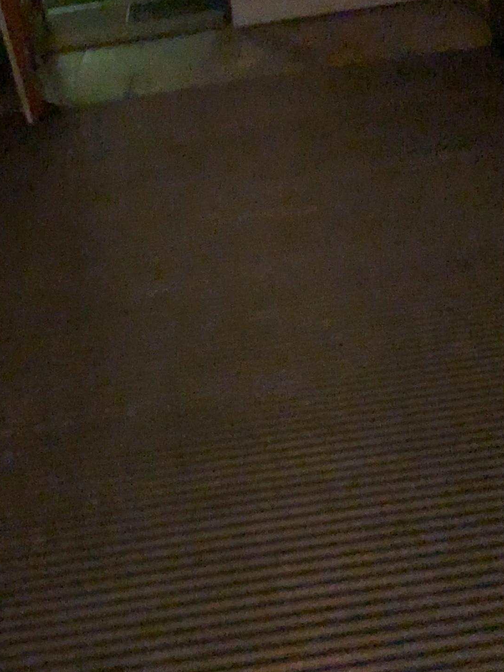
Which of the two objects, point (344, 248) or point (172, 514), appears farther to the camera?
point (344, 248)

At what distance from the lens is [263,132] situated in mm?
3843

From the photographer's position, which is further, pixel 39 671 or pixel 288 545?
pixel 288 545

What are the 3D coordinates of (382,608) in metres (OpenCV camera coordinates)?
(0.27, 0.56, 1.51)

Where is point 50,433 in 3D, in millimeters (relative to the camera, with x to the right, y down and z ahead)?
(-564, 273, 2088)

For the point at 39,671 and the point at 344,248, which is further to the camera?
the point at 344,248

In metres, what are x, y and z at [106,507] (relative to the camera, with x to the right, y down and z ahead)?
(-0.36, 0.42, 1.84)

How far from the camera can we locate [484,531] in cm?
164

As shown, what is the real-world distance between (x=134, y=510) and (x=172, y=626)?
354 millimetres

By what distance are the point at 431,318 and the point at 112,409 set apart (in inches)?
39.7

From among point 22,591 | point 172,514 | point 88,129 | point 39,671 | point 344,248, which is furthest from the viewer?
point 88,129

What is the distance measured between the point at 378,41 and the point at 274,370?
3408 millimetres

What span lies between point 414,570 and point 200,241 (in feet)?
5.58

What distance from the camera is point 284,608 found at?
154cm

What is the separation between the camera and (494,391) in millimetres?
2011

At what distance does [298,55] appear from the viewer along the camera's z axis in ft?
15.9

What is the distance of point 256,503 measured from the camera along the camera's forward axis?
1.79 meters

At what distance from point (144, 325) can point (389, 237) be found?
0.97 metres

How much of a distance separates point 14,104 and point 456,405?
3.83m

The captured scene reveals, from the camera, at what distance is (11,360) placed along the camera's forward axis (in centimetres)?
241

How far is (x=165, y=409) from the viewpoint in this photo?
212 cm

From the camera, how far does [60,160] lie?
3.89 m

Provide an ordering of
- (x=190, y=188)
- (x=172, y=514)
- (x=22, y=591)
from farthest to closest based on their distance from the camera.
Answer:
(x=190, y=188)
(x=172, y=514)
(x=22, y=591)
